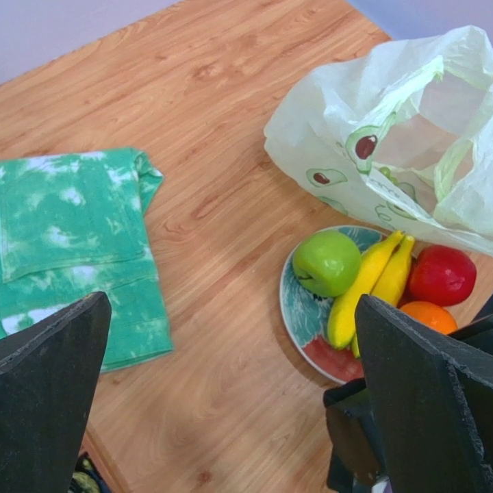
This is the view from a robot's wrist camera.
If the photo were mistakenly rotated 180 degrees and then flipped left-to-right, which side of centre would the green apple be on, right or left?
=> right
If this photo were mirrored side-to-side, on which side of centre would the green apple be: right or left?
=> left
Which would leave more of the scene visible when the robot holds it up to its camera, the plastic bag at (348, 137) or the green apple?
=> the green apple
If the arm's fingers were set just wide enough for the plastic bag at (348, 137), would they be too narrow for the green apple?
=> no
